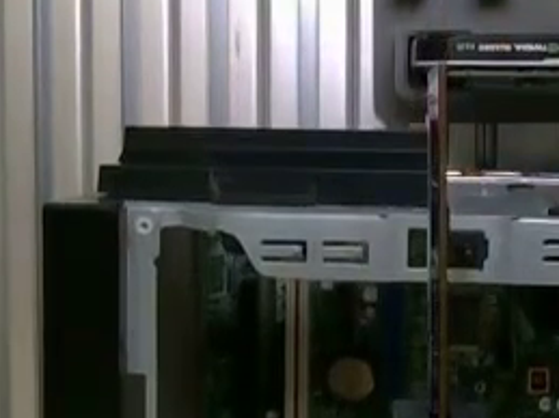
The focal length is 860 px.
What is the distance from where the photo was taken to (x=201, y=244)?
1.231 feet

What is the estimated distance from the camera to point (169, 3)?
15.04 inches

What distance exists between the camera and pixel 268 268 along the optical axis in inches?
8.33

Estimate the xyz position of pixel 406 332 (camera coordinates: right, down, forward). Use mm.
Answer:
(54, 52, 361)

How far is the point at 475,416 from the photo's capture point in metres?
0.151

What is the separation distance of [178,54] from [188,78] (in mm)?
12

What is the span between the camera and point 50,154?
1.299 feet

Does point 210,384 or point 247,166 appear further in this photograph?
point 210,384

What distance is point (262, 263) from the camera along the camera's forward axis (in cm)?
21.2

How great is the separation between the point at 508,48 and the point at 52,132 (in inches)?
8.26

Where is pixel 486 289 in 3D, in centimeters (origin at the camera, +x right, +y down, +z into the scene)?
(8.9, 3.5, 36.0)

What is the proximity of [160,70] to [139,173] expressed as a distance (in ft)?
0.534

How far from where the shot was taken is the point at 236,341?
1.224ft

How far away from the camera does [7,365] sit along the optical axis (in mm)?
407

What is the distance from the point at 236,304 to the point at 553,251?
192mm

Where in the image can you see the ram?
(437, 263)

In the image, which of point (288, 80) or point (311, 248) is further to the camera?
point (288, 80)

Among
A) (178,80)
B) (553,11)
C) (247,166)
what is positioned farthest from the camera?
(178,80)
